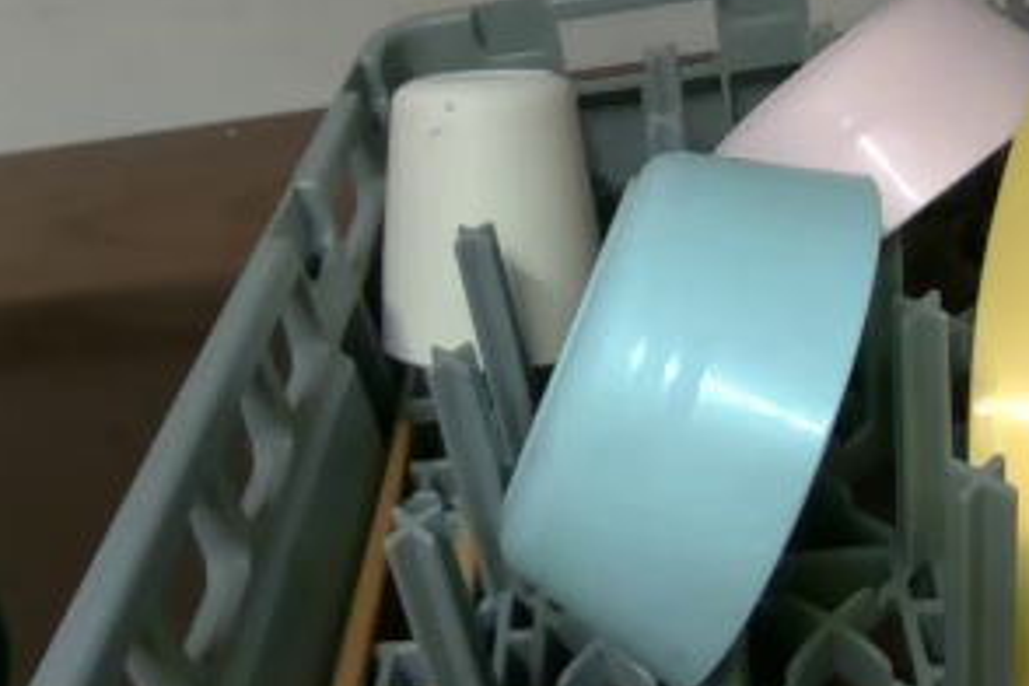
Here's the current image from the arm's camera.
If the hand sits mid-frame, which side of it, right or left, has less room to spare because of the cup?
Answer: Right.
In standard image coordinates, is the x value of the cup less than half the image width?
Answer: No.
